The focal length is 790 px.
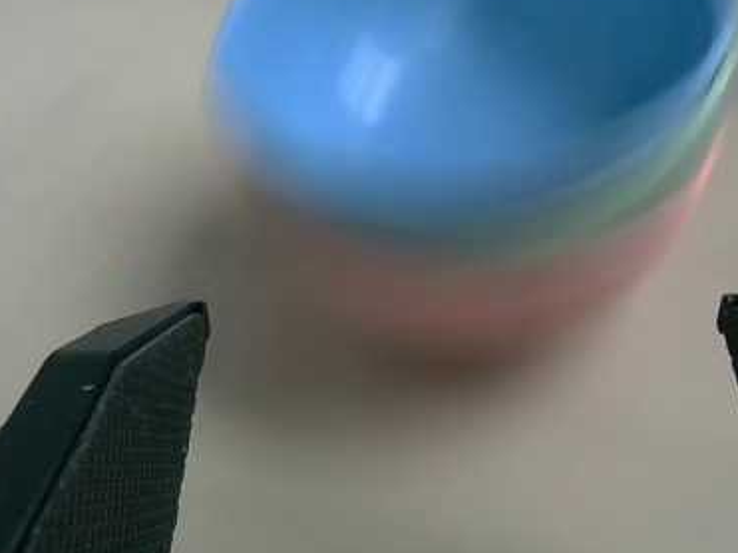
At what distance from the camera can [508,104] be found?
26.9 centimetres

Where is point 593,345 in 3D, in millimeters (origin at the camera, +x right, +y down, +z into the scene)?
(64, 20, 223)

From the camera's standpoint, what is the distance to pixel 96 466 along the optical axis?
0.223ft

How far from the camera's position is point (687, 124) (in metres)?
0.19

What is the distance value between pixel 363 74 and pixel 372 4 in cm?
2.4

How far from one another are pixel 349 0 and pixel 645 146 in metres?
0.12

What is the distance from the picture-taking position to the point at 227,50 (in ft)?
0.74

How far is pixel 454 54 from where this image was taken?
274 millimetres

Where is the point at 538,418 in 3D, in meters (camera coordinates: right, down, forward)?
(0.045, 0.038, 0.211)

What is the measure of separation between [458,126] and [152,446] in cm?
20.6

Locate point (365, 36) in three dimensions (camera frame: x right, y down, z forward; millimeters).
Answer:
(-1, -82, 267)

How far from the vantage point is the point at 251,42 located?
23.6cm

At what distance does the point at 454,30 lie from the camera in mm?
274

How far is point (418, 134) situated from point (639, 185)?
95 millimetres

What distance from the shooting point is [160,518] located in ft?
0.28

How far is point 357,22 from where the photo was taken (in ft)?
0.87
